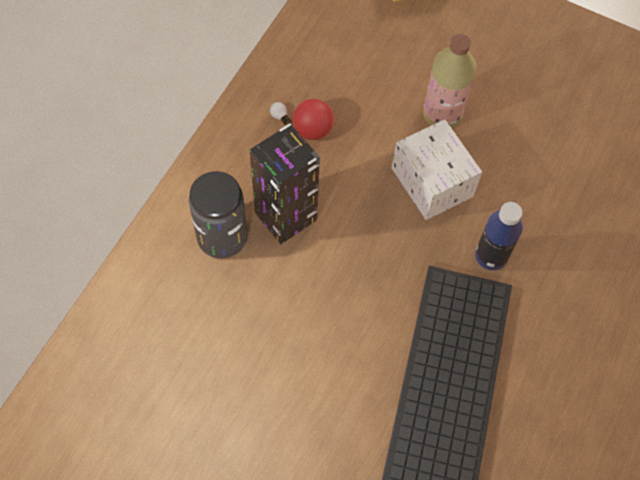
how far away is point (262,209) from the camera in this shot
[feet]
4.7

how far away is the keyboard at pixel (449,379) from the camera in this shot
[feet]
4.5

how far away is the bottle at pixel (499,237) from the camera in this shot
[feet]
4.5

